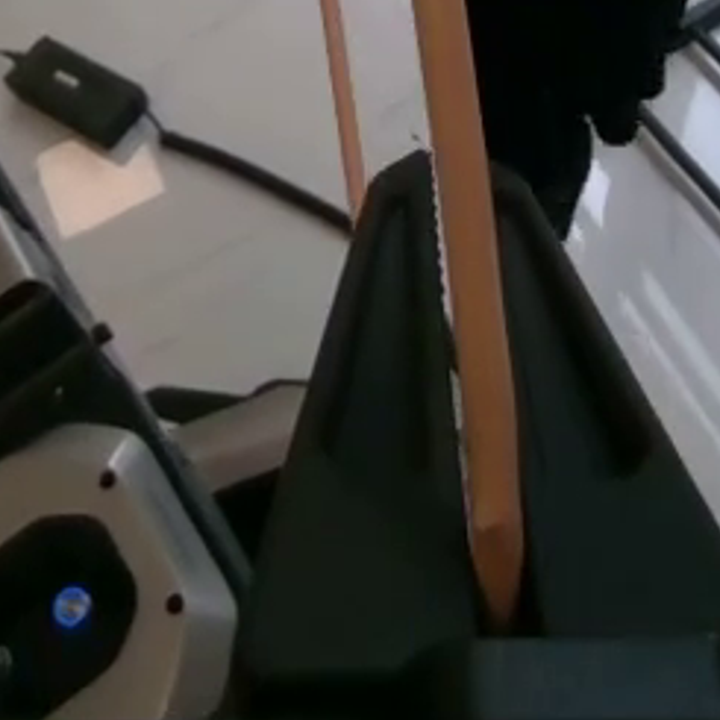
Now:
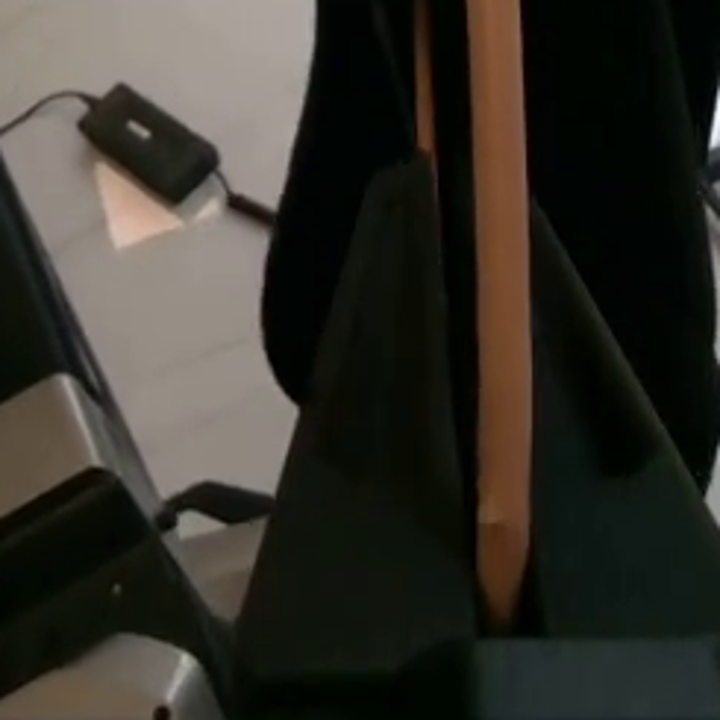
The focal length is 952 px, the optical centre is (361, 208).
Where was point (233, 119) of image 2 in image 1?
[157, 63]
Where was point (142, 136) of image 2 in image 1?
[70, 85]
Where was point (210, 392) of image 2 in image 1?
[158, 321]
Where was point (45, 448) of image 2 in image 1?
out of view
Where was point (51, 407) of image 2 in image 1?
out of view
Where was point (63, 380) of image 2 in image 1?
out of view
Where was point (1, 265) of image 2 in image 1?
out of view
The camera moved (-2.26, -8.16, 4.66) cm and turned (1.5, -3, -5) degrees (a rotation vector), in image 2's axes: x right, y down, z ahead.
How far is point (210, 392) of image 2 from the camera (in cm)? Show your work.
Same point in image 1: (158, 321)
Lens distortion: small
With the camera's turn undone = (158, 321) rotated by (-1.5, 3, 5) degrees = (199, 329)
Parallax in y = 329 − 392 = -63 px
Pixels from centre = 329 − 208 = 121 px
Depth = (focal length × move down − pixels from centre × move ahead) ÷ parallax = (952 × (-8.16) − 121 × 4.66) ÷ (-63) = (-7768.32 − 563.86) ÷ (-63) = -8332.18 ÷ (-63) = 132.3 cm
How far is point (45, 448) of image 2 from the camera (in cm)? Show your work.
Same point in image 1: out of view, so can't triangulate
Estimated depth ≈ 43.1 cm
